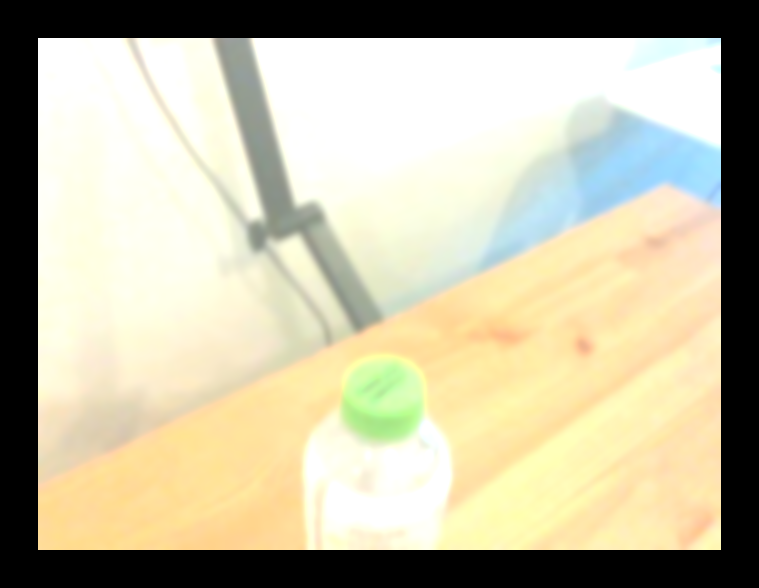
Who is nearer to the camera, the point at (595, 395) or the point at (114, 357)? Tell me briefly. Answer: I'd say the point at (595, 395).
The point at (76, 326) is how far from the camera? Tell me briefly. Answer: That's 70.0 centimeters.
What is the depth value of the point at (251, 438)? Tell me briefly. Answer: About 44.7 centimeters.
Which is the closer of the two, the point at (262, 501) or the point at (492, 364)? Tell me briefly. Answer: Going with the point at (262, 501).
